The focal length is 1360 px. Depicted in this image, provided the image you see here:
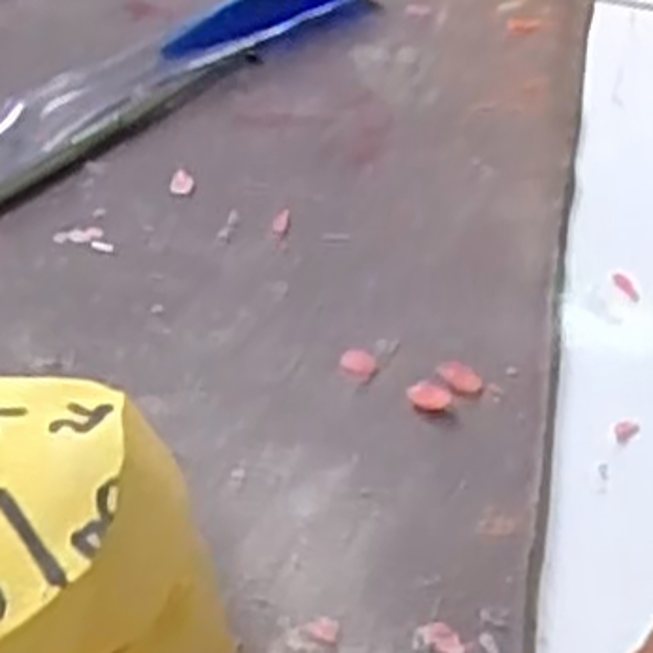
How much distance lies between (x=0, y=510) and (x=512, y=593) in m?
0.080

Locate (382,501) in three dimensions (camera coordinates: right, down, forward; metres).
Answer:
(0.009, 0.027, 0.209)

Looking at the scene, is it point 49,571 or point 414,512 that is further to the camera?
point 414,512

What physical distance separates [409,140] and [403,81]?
2.5 cm

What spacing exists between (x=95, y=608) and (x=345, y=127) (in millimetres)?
164

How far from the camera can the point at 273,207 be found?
10.53 inches

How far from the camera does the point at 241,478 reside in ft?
0.688

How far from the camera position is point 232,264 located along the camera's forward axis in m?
0.252

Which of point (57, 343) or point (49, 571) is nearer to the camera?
point (49, 571)

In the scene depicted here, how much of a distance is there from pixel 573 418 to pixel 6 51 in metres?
0.154

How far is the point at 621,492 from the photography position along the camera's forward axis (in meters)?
0.225

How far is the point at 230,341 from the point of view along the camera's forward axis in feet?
0.769

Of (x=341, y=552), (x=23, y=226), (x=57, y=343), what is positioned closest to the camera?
(x=341, y=552)

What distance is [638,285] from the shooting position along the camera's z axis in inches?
10.38

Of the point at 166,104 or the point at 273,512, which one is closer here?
the point at 273,512

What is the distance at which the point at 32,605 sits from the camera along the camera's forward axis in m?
0.147

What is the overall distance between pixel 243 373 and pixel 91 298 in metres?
0.031

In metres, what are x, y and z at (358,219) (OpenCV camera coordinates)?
(0.006, -0.021, 0.268)

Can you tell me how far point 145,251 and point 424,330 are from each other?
0.054m

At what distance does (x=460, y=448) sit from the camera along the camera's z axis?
0.220 m

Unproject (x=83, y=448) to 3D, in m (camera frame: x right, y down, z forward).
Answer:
(-0.029, 0.015, 0.162)

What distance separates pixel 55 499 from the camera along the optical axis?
0.155 meters

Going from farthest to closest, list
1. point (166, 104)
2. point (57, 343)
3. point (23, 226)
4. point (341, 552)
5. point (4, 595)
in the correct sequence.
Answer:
point (166, 104) > point (23, 226) > point (57, 343) > point (341, 552) > point (4, 595)
